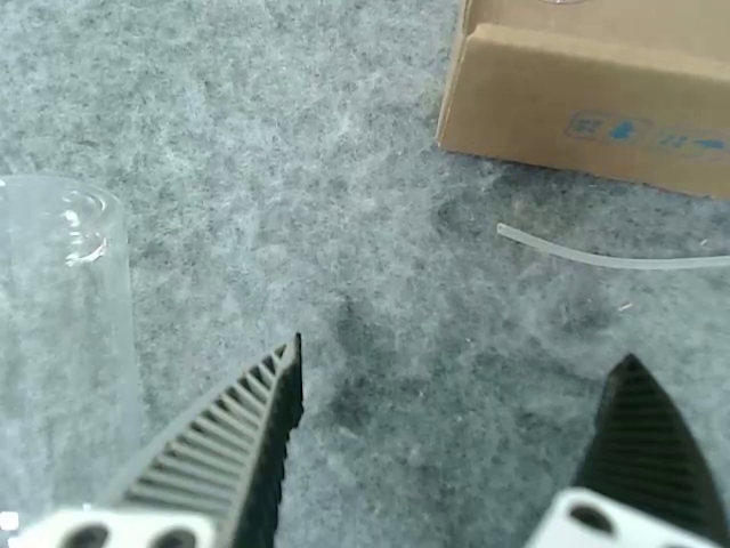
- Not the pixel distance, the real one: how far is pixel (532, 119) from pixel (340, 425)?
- 9.4 cm.
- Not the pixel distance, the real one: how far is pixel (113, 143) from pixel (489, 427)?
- 14.2 cm.
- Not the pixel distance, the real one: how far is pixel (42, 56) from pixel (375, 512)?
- 17.9 cm.
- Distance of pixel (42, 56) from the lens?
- 17.2 cm.
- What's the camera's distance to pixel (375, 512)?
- 13.6 cm.
